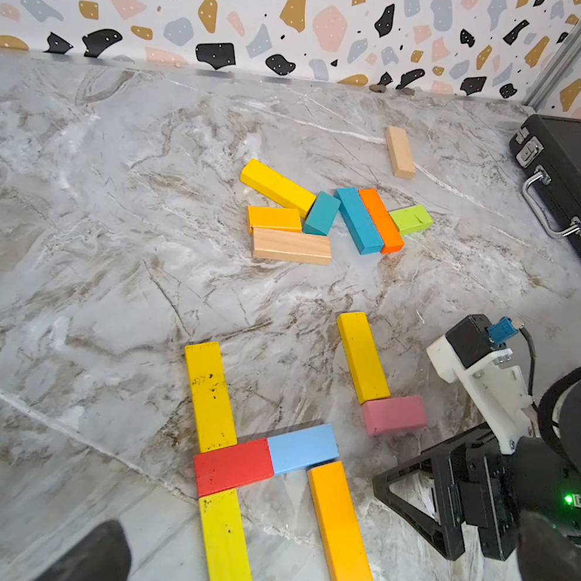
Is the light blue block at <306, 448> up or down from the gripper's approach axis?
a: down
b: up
a

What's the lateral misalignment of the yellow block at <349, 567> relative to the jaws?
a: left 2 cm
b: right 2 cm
b

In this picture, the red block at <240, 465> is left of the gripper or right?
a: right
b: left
b

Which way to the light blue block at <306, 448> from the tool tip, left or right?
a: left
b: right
a

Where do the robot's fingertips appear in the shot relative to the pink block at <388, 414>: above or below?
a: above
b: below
b

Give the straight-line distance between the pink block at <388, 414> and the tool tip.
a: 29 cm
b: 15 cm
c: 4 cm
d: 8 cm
a

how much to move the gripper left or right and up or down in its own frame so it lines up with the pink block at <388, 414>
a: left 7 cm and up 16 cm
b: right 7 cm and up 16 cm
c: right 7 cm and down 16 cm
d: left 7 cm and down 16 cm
c

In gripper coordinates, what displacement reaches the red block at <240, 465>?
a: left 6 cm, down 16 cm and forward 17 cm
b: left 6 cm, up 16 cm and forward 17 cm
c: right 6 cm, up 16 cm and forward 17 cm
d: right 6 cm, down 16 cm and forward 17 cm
a

